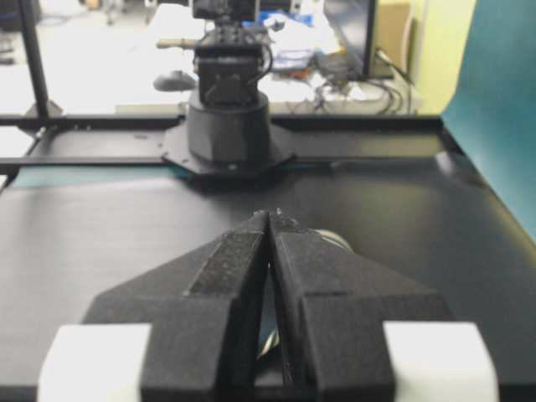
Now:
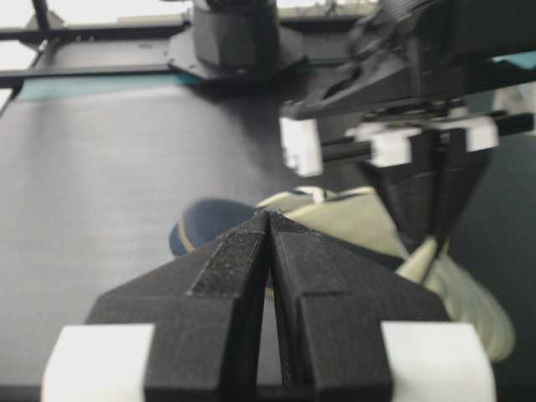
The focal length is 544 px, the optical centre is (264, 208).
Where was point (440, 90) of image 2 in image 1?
moved
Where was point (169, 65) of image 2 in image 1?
[163, 159]
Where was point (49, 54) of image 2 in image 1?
[46, 142]
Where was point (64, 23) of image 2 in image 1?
[63, 112]
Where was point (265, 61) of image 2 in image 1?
[255, 158]
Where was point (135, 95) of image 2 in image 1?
[128, 187]
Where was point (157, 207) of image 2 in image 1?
hidden
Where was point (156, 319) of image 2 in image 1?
on the gripper
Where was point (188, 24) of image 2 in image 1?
[183, 118]
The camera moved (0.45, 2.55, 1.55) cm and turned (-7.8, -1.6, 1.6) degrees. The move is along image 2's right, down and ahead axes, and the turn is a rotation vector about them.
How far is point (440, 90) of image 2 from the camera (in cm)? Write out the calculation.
Same point in image 1: it moved, so can't triangulate
Depth by eye ≈ 27.1 cm
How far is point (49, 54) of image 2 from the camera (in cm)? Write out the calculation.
Same point in image 1: (46, 142)
Lens distortion: small
Corrected for the turn = (46, 142) rotated by (7.8, 1.6, -1.6) degrees = (55, 72)
Shift in y = 72 − 54 = 18 px
Pixels from centre = 72 − 208 = -136 px
Depth = (focal length × move down − pixels from centre × move ahead) / shift = (544 × 2.55 − (-136) × 1.55) / 18 = (1387.2 − (-210.8)) / 18 = 1598 / 18 = 88.8 cm
